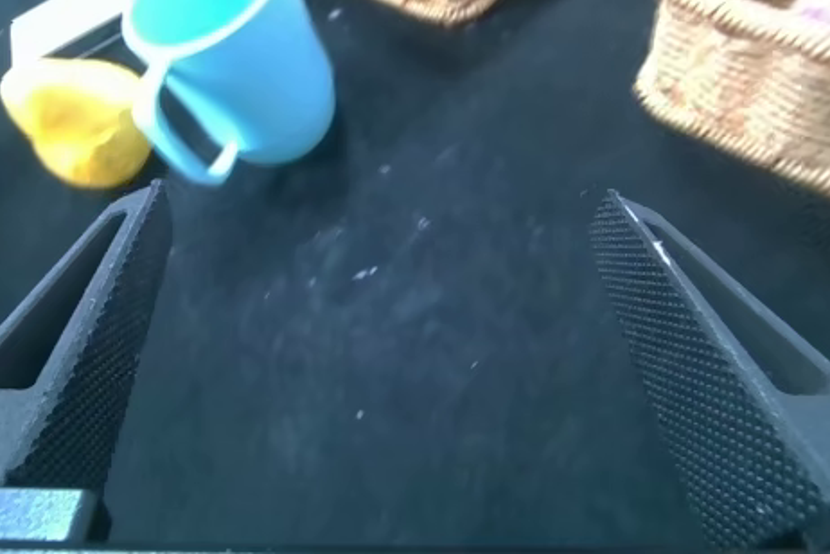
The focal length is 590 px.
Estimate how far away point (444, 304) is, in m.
0.254
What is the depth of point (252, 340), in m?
0.276
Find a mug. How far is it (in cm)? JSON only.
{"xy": [272, 96], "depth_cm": 27.2}
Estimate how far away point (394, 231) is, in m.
0.279
